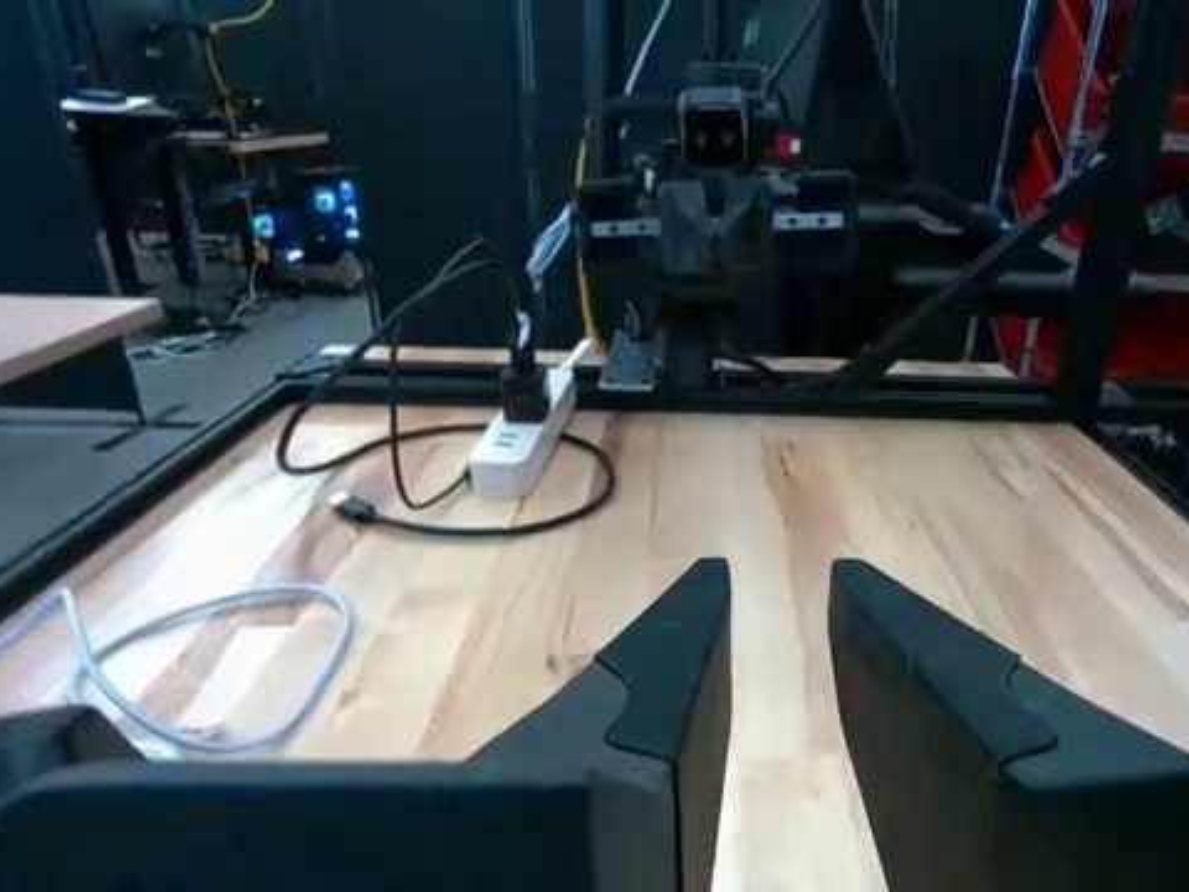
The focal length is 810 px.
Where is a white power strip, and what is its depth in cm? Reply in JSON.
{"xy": [511, 454], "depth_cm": 57.0}
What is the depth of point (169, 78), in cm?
348.8
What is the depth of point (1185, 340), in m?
2.15
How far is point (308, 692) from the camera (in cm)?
37.9
